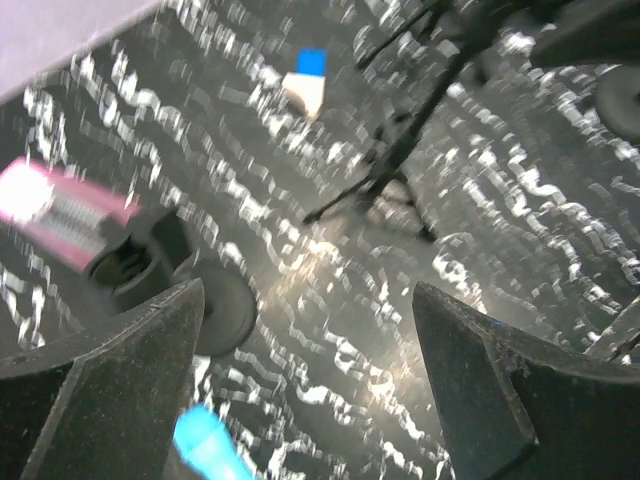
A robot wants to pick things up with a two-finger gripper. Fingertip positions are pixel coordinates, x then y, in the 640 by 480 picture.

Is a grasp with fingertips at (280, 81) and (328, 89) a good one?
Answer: Yes

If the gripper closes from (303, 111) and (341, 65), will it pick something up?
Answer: No

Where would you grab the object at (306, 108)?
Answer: [[277, 85], [330, 92]]

